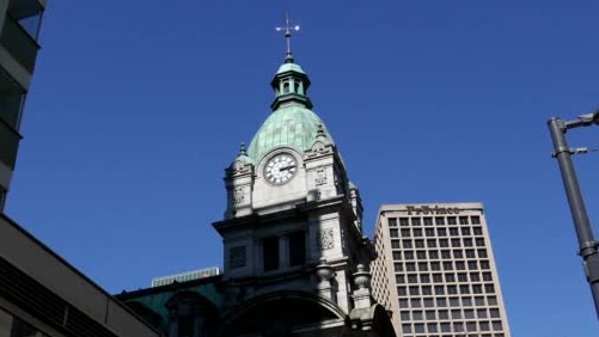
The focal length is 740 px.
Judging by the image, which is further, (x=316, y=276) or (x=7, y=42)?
(x=316, y=276)

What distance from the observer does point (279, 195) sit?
170 feet

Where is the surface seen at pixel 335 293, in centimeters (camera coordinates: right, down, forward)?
(225, 785, 4637)

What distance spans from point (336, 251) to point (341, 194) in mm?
5158

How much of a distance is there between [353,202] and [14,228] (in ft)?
134

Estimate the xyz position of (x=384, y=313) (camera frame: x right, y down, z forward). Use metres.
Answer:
(5.39, 9.23, 46.91)

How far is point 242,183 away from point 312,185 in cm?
541

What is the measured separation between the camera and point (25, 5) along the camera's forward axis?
2596 cm

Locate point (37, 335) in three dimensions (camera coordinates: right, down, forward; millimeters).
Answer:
(-5999, 3821, 16839)

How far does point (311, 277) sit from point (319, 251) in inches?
73.8

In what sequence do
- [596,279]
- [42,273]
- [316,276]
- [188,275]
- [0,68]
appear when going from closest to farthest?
1. [596,279]
2. [42,273]
3. [0,68]
4. [316,276]
5. [188,275]

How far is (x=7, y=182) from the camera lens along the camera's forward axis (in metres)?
23.1

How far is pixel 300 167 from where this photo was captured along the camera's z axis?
52.8 metres

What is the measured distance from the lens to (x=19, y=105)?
79.7 ft

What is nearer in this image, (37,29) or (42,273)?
(42,273)

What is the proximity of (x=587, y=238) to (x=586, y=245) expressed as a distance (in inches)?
6.1

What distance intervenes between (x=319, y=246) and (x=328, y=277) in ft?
8.99

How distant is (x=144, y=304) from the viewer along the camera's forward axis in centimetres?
5388

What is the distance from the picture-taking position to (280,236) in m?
50.1

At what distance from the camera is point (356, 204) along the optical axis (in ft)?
187

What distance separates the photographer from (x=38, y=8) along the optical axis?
86.7 feet

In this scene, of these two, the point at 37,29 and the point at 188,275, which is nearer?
the point at 37,29

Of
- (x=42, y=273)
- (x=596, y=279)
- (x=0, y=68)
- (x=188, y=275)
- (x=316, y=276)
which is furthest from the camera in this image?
(x=188, y=275)
